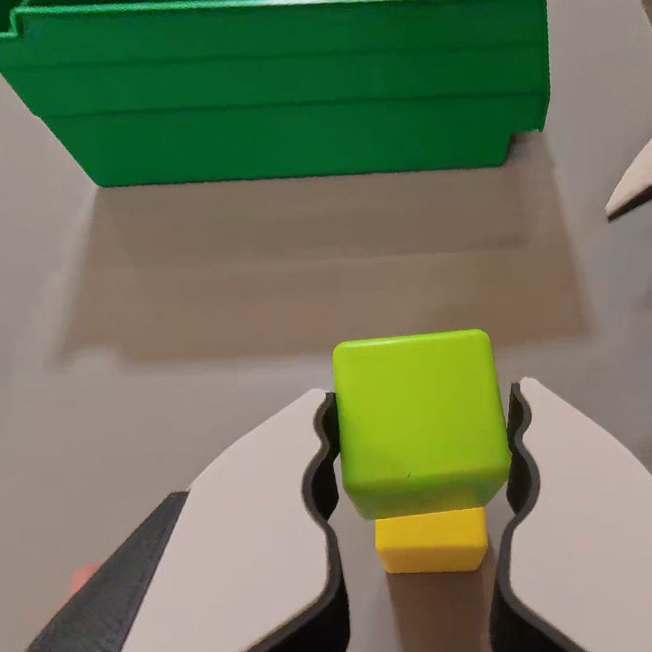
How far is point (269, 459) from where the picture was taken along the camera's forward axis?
100 millimetres

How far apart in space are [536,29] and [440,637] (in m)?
0.291

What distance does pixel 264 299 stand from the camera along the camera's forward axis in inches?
12.25

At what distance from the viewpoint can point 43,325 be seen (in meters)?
0.325

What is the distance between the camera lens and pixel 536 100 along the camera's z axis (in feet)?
0.994

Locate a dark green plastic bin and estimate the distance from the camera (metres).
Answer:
(242, 23), 0.289 metres

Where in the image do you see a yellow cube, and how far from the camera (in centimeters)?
[430, 542], 17.0 centimeters

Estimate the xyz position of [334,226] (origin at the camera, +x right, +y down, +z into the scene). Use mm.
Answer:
(9, -55, 337)

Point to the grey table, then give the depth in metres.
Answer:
[223,285], 0.322 metres

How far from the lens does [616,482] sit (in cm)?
8.2

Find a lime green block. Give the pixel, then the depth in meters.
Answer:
(420, 417), 0.121 meters

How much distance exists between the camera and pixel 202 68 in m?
0.311

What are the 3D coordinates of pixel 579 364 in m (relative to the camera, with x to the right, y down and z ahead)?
(0.133, 0.021, 0.249)

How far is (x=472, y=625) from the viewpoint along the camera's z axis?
184 mm

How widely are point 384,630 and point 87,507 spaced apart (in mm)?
151

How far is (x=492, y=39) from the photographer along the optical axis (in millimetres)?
279
